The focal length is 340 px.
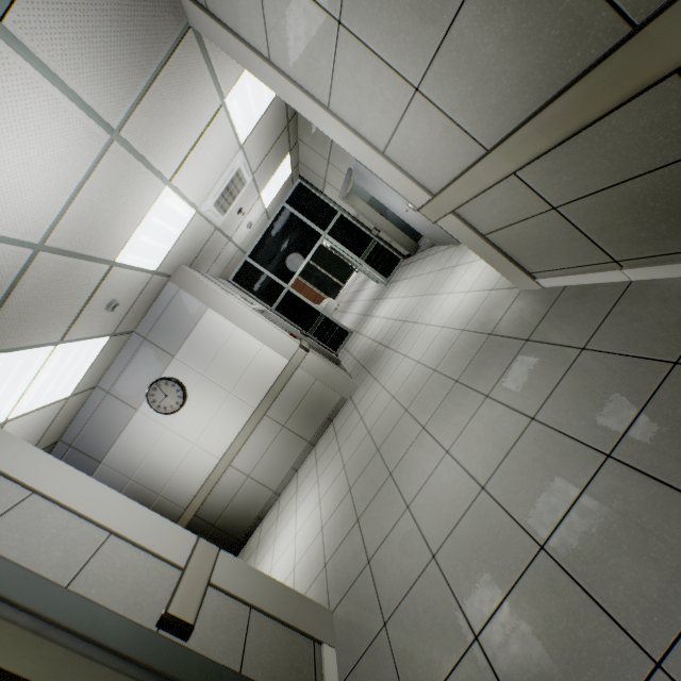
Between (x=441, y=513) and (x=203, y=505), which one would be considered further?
(x=203, y=505)

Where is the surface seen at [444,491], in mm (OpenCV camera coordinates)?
(693, 1006, 2275)

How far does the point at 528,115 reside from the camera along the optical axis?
148cm

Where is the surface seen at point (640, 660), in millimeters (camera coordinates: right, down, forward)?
(928, 990, 1055)

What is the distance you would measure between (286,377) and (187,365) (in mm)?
1521

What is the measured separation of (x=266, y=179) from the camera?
243 inches

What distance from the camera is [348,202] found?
7.66 meters

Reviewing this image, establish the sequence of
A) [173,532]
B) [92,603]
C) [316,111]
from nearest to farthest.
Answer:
[92,603]
[173,532]
[316,111]

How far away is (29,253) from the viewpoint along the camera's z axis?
2.47m

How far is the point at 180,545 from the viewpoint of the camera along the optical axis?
7.29 feet

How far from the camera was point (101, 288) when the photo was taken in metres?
3.60

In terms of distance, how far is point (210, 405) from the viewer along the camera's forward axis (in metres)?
5.34

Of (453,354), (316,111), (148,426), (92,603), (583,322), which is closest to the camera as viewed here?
(92,603)

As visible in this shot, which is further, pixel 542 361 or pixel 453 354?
pixel 453 354

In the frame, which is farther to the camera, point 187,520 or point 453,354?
point 187,520

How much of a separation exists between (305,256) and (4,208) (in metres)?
6.64

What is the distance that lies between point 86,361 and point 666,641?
17.7 feet

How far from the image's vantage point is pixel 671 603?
1068 millimetres

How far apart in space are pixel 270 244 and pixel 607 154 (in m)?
7.69

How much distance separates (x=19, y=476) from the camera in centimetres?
196

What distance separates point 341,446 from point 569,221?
140 inches

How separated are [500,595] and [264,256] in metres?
8.00

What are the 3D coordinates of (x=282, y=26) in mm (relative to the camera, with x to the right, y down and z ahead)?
(-331, -1793, 1941)
